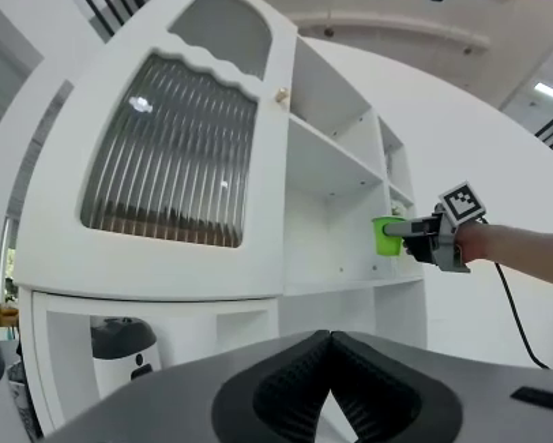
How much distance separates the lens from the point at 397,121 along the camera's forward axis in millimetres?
1049

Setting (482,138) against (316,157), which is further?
(482,138)

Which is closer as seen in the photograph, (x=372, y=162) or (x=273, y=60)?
(x=273, y=60)

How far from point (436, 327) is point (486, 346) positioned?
1.237 ft

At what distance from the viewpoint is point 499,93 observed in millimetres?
2364

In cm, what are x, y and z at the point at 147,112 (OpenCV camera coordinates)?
(-16.3, -13.2, 22.9)

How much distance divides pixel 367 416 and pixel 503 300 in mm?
1331

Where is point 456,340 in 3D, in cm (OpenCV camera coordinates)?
(83.9, 58.6, 65.6)

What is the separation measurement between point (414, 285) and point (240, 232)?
772 mm

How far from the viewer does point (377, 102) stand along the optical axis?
111.7 cm

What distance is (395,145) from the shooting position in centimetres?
82.7

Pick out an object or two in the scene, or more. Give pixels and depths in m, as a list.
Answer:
- cup [388, 247]: 0.367 m

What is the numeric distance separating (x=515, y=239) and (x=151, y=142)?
0.520 m

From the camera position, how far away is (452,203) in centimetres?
27.1

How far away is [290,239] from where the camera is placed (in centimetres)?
63.4

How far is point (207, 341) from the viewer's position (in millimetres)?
1121

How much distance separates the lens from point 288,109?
13.90 inches

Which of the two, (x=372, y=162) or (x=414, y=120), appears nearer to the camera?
(x=372, y=162)
